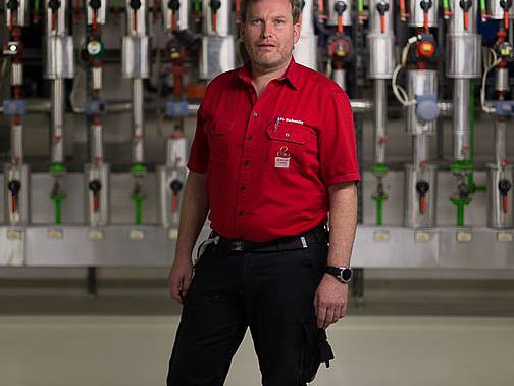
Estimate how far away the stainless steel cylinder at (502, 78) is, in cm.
516.0
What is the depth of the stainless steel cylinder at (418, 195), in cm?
503.1
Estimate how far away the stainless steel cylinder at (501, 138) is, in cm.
516.4
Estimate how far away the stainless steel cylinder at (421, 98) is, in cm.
495.3
